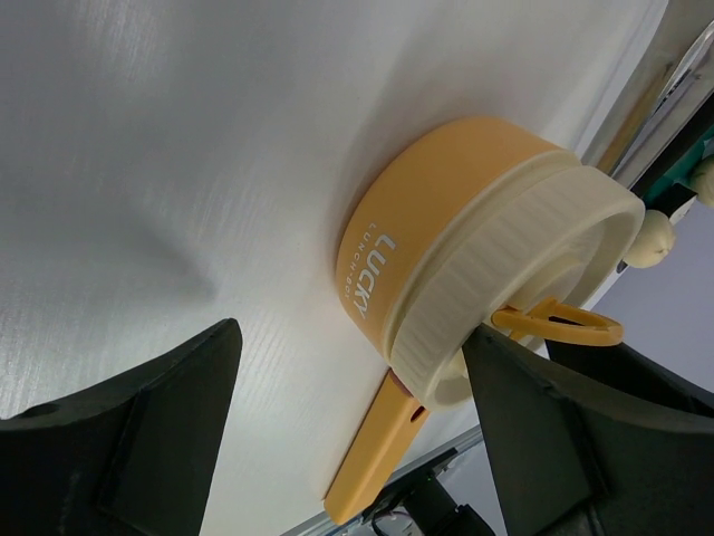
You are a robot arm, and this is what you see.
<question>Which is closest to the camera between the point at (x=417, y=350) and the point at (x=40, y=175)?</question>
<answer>point at (x=40, y=175)</answer>
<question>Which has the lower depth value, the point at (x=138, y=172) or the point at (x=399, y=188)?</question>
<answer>point at (x=138, y=172)</answer>
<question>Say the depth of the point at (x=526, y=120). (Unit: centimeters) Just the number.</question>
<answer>21.2</answer>
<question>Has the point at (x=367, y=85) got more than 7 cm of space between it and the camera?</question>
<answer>Yes.</answer>
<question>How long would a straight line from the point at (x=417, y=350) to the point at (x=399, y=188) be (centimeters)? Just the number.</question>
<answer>5.8</answer>
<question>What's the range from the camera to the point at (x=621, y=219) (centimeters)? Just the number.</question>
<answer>15.4</answer>
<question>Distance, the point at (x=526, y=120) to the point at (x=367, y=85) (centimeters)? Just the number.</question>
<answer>10.8</answer>
